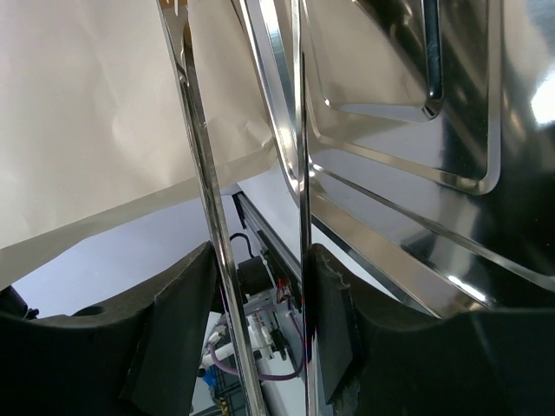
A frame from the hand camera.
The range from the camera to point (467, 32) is 9.0 cm.
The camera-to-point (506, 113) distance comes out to 8.8 cm.
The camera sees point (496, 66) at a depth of 8.6 cm.
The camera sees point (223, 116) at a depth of 26.4 cm.
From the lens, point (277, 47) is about 22.0 cm away.
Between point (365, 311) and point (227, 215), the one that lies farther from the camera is point (227, 215).
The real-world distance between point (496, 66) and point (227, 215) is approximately 79.8 cm.
